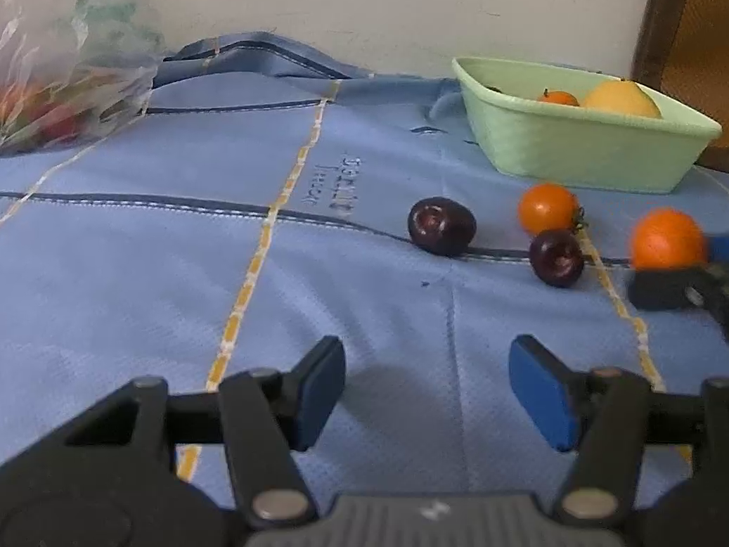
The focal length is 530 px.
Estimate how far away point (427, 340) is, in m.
0.186
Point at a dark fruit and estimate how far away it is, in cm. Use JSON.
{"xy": [443, 226], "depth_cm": 22.5}
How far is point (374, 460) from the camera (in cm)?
14.0
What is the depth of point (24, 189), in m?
0.236
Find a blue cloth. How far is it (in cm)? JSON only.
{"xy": [25, 283], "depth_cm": 17.5}
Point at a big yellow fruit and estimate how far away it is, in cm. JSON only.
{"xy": [618, 96], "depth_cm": 33.0}
